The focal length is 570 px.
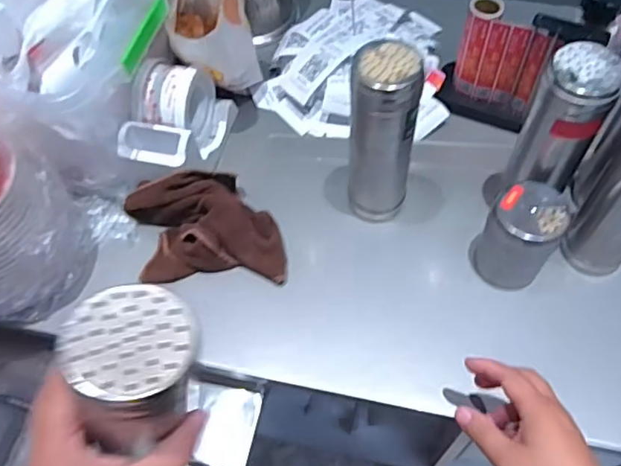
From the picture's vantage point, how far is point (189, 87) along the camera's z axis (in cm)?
60.7

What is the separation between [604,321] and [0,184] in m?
0.636

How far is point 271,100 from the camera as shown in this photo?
72.4 centimetres

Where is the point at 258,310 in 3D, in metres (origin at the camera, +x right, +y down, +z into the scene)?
(-0.055, 0.082, 0.605)

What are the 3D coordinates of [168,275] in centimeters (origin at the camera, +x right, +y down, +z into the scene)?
(-14.7, 4.4, 59.1)

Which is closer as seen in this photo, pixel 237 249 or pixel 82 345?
pixel 82 345

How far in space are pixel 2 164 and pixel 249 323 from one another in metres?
0.274

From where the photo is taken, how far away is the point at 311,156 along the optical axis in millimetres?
684

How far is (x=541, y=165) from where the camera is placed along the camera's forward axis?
54.2cm

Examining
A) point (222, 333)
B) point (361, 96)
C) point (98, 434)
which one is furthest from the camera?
point (222, 333)

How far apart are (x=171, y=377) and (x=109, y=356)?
30 mm

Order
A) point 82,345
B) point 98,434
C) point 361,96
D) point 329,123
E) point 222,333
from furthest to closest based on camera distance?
point 329,123 > point 222,333 > point 361,96 > point 98,434 > point 82,345

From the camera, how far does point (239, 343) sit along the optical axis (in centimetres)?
58.8

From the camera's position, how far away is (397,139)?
525 millimetres

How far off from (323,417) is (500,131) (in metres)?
0.482

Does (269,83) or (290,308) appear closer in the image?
(290,308)

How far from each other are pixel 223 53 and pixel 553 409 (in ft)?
1.556

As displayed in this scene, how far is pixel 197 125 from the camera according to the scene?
663 mm

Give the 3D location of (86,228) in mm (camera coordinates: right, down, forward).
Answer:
(-243, -4, 621)

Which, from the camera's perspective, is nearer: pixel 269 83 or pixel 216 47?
pixel 216 47

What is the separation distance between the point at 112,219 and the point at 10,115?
0.548ft

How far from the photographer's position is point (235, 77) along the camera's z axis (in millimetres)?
667

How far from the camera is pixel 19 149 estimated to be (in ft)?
1.736
